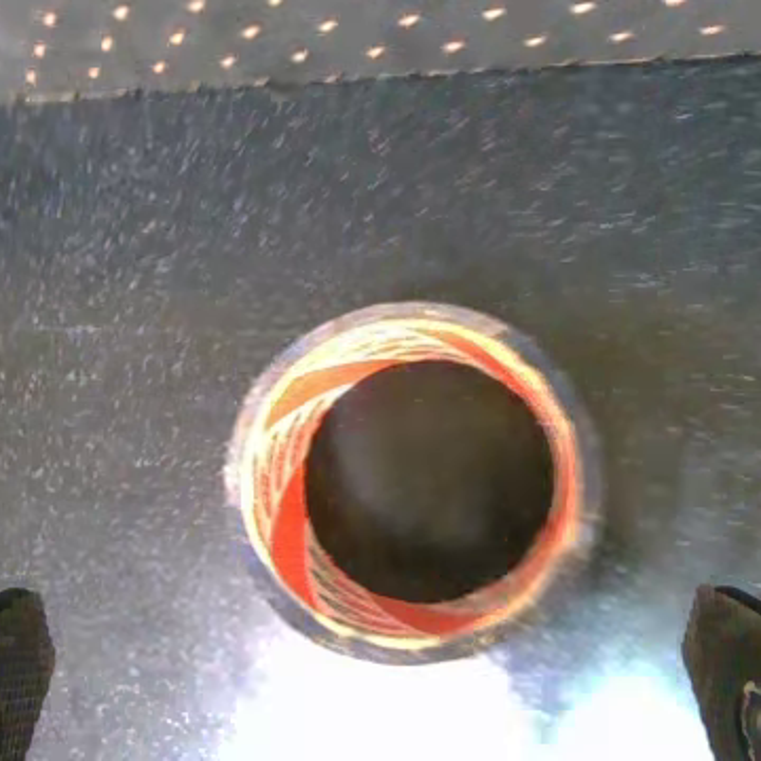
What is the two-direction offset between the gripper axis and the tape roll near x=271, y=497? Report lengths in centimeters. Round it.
You'd move 3 centimeters left and 4 centimeters down.

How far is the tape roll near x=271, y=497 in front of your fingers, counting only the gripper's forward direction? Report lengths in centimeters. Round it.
8 centimeters.

